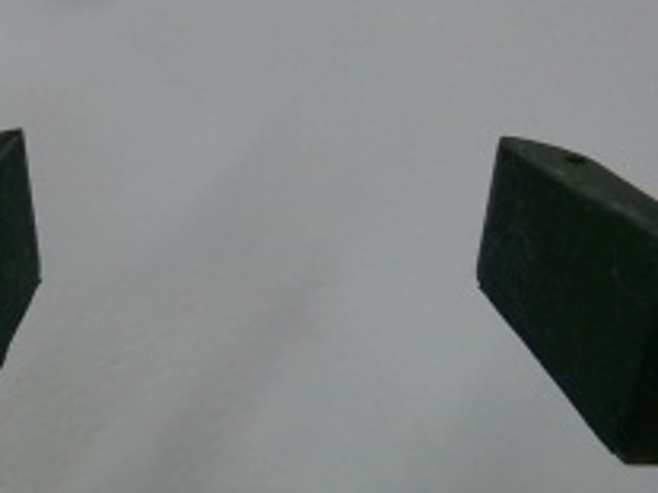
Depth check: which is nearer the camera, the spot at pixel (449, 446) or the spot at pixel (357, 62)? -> spot at pixel (449, 446)
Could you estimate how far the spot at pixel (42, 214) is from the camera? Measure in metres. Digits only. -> 0.194
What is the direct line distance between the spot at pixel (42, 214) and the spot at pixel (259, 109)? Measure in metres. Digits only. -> 0.075
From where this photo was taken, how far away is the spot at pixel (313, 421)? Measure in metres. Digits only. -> 0.184
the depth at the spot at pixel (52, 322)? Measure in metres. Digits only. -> 0.183
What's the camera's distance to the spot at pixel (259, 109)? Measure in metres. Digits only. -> 0.217
